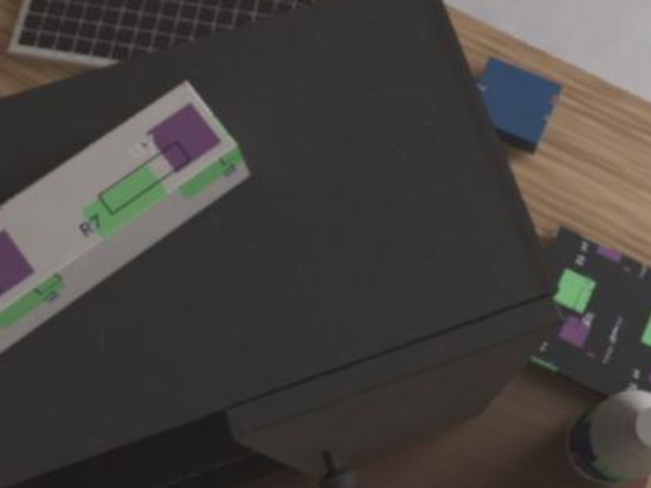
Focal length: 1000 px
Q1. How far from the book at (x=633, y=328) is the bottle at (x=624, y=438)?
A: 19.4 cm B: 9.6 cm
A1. A

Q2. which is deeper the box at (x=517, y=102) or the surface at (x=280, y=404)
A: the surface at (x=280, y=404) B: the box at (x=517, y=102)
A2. B

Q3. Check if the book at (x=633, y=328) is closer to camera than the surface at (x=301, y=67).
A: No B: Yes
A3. A

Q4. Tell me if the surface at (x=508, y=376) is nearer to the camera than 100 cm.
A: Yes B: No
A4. A

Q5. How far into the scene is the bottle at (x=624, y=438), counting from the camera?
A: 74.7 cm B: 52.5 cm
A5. A

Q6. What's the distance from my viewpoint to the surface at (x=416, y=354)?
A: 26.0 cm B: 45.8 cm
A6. B

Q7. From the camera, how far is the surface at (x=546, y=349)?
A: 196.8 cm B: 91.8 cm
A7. B

